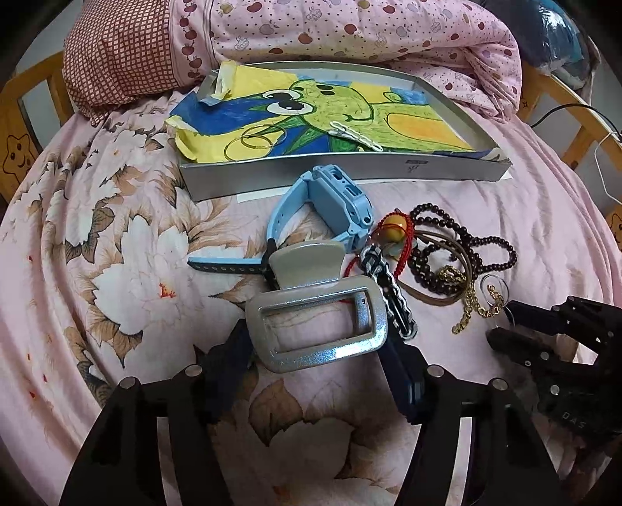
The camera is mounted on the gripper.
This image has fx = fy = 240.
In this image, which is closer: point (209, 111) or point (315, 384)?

point (315, 384)

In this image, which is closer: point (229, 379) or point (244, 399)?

point (229, 379)

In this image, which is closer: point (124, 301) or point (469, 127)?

point (124, 301)

